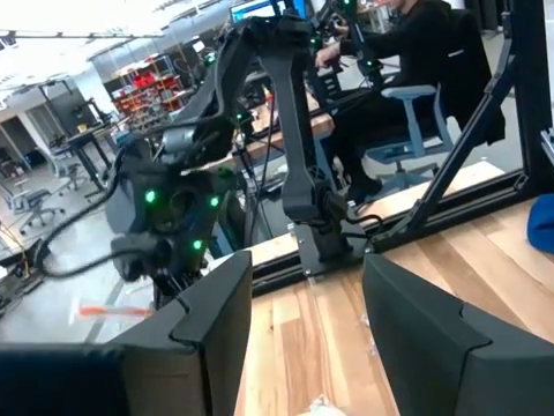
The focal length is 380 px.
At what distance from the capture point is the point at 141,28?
203.62 inches

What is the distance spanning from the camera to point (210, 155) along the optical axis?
42.6 cm

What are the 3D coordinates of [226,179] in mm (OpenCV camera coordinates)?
(-62, -35, 461)

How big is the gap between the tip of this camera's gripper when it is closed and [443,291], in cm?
4.0

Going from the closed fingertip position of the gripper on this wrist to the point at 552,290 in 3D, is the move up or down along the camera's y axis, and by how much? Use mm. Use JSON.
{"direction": "down", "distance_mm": 82}

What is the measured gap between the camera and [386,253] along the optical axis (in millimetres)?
652

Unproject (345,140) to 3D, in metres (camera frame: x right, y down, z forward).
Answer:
(0.362, -0.356, 1.973)

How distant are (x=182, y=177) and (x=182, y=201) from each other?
2.7cm

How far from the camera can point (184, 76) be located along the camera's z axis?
17.783 ft

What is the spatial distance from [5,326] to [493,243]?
3.945 metres

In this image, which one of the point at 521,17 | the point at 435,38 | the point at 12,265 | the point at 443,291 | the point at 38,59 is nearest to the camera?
the point at 443,291

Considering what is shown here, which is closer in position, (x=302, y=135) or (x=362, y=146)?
(x=302, y=135)

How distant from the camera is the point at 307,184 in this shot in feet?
1.962

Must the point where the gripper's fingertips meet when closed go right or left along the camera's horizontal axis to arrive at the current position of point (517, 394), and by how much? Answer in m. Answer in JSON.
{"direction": "right", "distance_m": 0.021}

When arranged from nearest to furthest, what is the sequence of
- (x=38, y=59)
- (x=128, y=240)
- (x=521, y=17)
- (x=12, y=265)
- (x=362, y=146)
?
1. (x=128, y=240)
2. (x=521, y=17)
3. (x=362, y=146)
4. (x=12, y=265)
5. (x=38, y=59)

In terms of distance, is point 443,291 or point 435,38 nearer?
point 443,291

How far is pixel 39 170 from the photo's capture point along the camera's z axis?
210.55 inches

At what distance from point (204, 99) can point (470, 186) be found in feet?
1.661

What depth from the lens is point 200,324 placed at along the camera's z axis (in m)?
0.065

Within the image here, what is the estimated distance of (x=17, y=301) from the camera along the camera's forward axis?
3662 millimetres

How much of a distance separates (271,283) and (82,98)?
562.5 cm

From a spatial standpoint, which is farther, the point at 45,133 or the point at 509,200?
the point at 45,133

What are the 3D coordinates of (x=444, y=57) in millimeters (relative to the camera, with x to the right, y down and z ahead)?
(732, -656, 1623)

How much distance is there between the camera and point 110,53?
17.109ft

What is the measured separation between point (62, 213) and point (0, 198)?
0.775 metres

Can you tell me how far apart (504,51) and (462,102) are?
131.3cm

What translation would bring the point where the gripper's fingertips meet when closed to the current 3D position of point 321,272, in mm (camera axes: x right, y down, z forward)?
(68, 93, 548)
